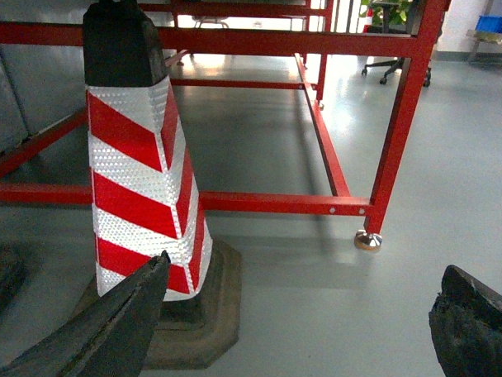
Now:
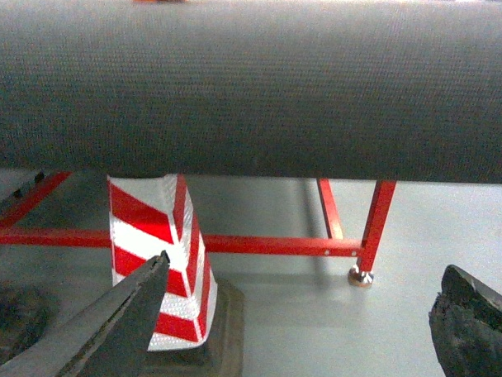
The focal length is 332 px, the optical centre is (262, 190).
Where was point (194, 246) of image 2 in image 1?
[186, 184]
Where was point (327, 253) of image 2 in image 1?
[332, 211]
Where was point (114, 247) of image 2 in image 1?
[93, 176]
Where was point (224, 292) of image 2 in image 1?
[220, 251]
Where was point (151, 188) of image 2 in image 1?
[136, 100]
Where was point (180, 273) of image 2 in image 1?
[168, 207]
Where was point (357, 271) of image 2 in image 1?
[364, 234]
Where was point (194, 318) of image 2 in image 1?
[185, 265]
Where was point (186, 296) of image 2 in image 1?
[175, 237]
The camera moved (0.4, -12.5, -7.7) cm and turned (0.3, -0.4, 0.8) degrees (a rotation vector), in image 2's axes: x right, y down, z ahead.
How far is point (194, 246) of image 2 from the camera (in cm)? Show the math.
Same point in image 1: (186, 184)
Lens distortion: small
Without the rotation = (186, 184) rotated by (-0.3, 0.4, -0.8) degrees = (188, 187)
Parallax in y = 187 - 246 = -59 px
Pixels from centre = 187 - 190 = -3 px
Depth = (focal length * move down - pixels from centre * move ahead) / parallax = (332 * (-12.5) - (-3) * (-7.7)) / (-59) = (-4150 - 23.1) / (-59) = -4173.1 / (-59) = 70.7 cm
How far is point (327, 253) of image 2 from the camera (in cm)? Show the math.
Same point in image 1: (332, 211)
Lens distortion: small
Without the rotation = (332, 211) rotated by (-0.3, 0.4, -0.8) degrees = (335, 212)
Parallax in y = 212 - 253 = -41 px
Pixels from centre = 212 - 190 = 22 px
Depth = (focal length * move down - pixels from centre * move ahead) / parallax = (332 * (-12.5) - 22 * (-7.7)) / (-41) = (-4150 - (-169.4)) / (-41) = -3980.6 / (-41) = 97.1 cm
